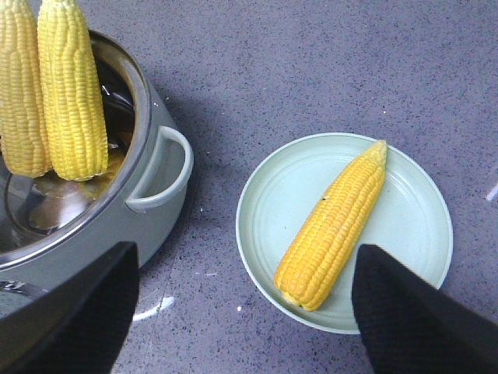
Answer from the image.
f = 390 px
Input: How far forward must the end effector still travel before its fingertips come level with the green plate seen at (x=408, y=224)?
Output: 225 millimeters from the fingertips.
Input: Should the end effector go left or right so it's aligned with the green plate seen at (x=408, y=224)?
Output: Should be right.
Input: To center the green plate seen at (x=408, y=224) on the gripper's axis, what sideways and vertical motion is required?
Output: It's 152 millimeters to the right and 106 millimeters down.
